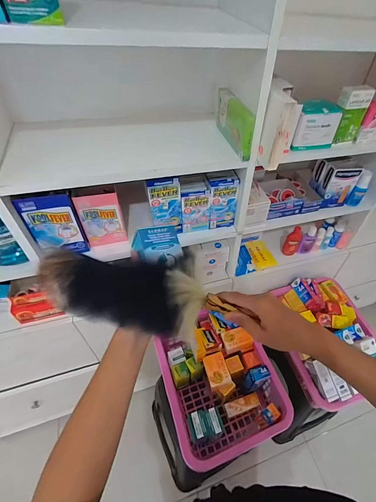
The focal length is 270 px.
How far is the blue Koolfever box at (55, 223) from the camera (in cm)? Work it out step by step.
Edges: (12, 200), (89, 250)
True size ≈ 20.0 cm
Size in pixels = √((89 - 12)² + (250 - 200)²) = 92 px
Depth = focal length × true size / size in pixels = 270 × 20.0 / 92 = 58.7 cm
